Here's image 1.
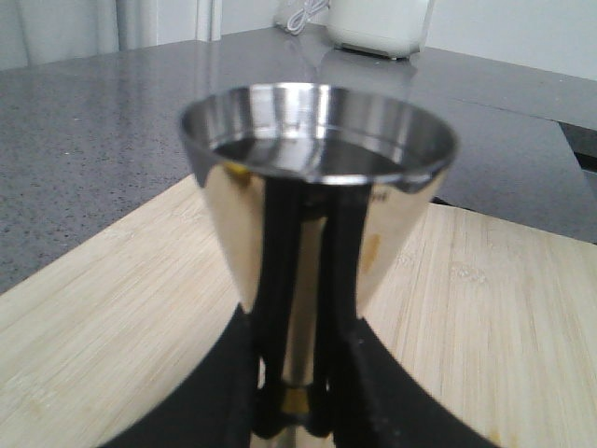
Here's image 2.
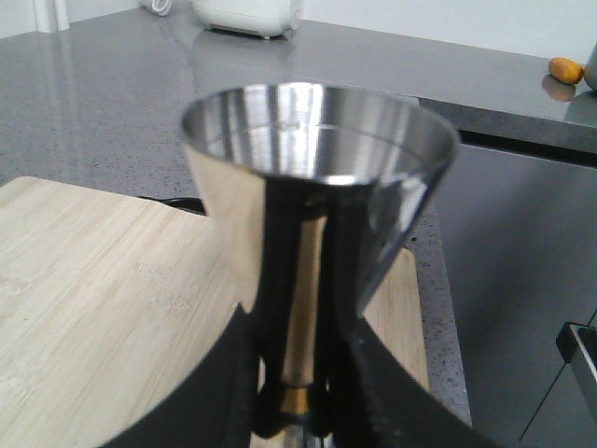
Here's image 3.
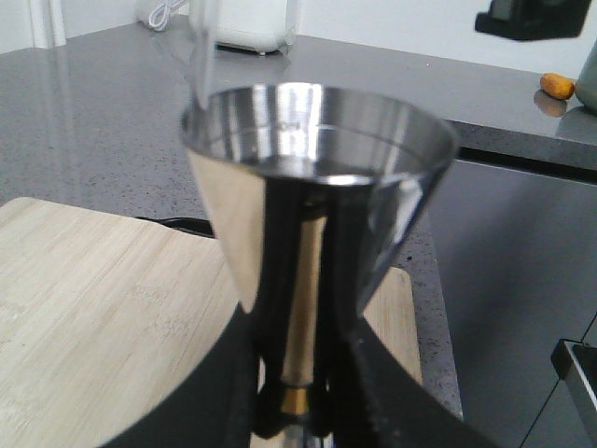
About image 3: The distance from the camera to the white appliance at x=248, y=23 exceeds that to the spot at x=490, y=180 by 6.4 inches.
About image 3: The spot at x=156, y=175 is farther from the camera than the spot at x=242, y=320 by 13.0 inches.
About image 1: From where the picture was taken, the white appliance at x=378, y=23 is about 36.8 inches away.
